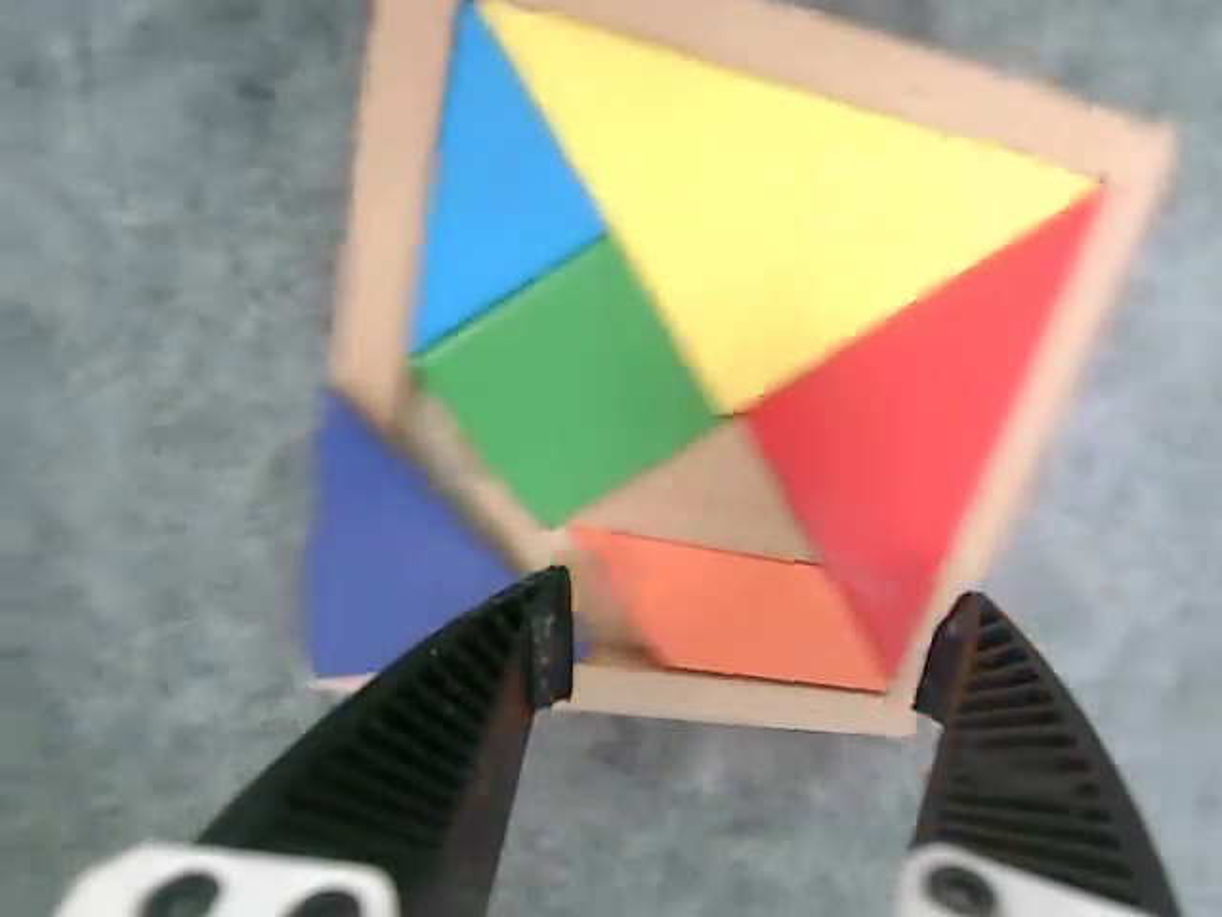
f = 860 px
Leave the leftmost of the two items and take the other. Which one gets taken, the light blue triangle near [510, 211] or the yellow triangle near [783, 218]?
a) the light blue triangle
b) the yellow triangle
b)
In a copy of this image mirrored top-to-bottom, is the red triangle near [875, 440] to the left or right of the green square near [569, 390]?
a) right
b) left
a)
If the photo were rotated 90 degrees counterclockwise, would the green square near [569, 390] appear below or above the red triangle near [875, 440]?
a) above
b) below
b)
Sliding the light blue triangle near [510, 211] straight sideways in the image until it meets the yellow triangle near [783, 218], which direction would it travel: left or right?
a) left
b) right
b)
